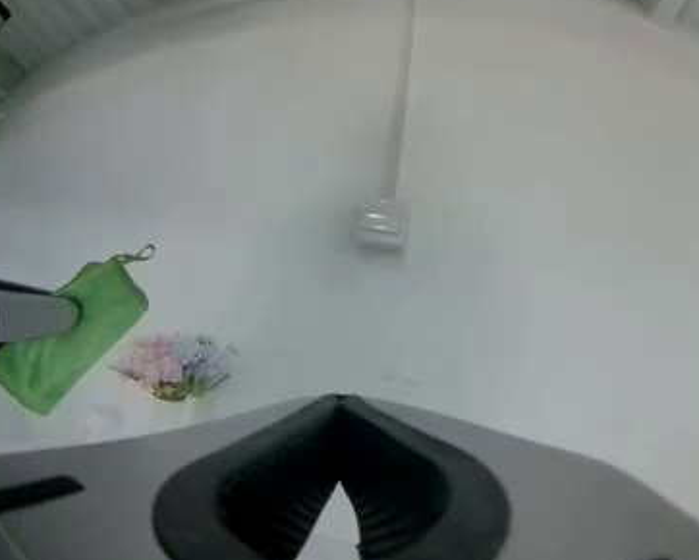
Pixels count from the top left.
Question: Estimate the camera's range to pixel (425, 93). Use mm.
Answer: 602 millimetres.

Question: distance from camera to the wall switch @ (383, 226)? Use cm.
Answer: 50.5 centimetres.

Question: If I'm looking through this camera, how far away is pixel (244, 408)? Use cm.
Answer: 51.4 centimetres.

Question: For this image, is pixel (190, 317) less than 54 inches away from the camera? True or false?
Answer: True.

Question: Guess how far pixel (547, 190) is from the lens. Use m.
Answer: 0.509 metres.

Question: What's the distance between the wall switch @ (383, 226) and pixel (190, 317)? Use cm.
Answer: 44.0 centimetres.

